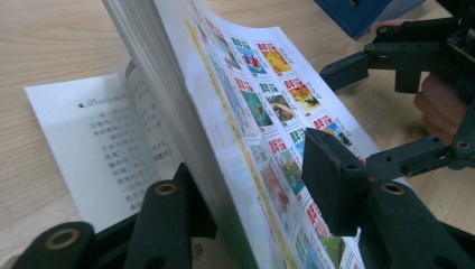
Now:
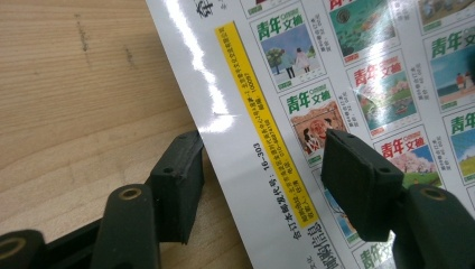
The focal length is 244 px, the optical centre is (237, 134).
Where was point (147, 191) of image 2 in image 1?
on the gripper
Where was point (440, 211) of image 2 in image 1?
on the gripper
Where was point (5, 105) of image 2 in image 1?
out of view
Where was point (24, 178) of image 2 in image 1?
out of view
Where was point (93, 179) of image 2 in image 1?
out of view
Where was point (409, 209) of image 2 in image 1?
on the gripper
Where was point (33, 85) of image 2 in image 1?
out of view
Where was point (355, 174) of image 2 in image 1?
on the gripper
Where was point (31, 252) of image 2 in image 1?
on the gripper
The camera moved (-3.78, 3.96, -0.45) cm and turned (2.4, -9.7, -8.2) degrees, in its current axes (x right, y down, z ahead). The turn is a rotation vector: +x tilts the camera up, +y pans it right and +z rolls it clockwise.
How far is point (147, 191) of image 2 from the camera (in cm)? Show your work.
Match in image 1: it moves with the camera, so can't triangulate
Estimated depth ~ 6.5 cm
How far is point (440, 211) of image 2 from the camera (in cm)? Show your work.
Match in image 1: it moves with the camera, so can't triangulate
Estimated depth ~ 5.6 cm
